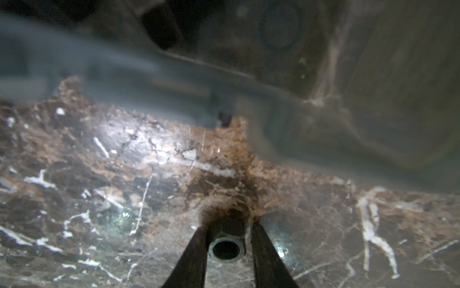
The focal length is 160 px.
Side to side, the width of the black nut @ (227, 229) is about 20 millimeters.
Seen from the camera, the black nut @ (227, 229) lies at a depth of 87 millimeters.
